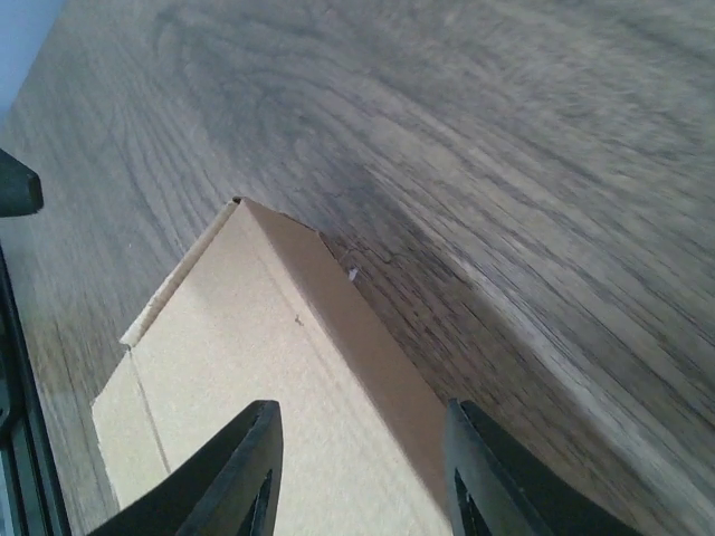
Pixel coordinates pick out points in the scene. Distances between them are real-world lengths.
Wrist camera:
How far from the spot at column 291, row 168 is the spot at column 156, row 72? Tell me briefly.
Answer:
Somewhere around 7.1 inches.
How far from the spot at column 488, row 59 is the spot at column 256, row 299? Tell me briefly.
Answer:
Somewhere around 5.3 inches.
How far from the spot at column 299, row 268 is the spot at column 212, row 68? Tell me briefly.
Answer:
Somewhere around 8.0 inches.
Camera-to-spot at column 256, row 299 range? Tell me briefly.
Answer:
Roughly 6.0 inches.
